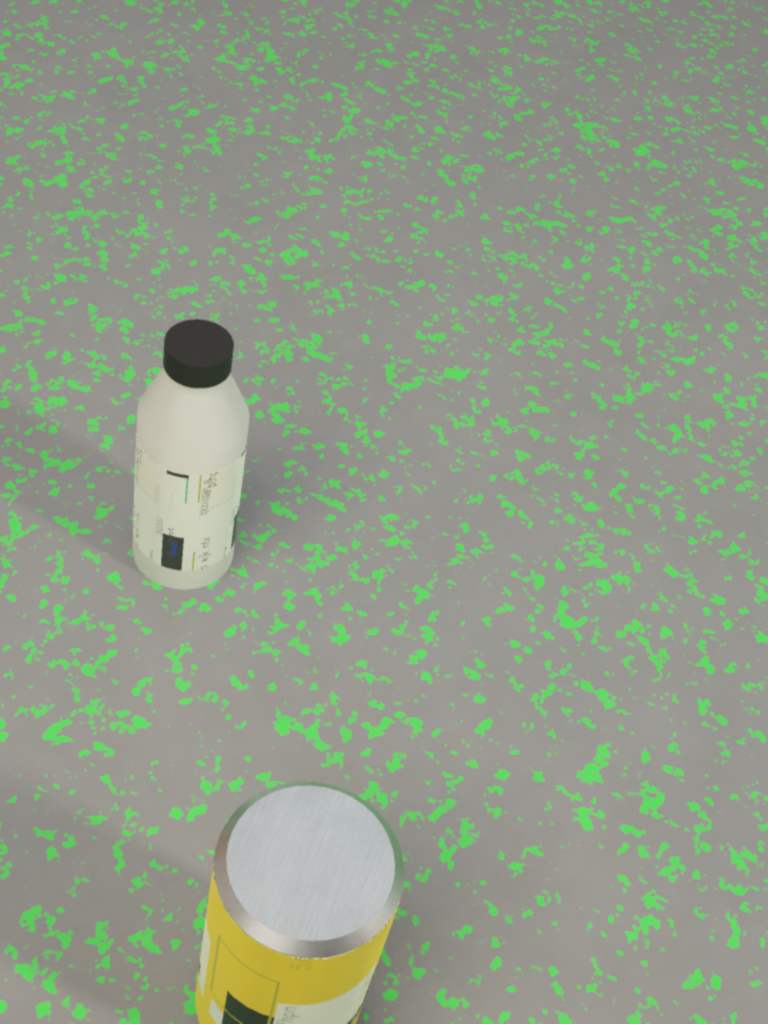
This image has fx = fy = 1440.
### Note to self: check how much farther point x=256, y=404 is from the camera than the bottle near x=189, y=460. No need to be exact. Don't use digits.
Six inches

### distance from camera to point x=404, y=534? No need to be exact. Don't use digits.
Thirty inches

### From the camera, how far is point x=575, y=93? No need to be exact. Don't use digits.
Forty-two inches

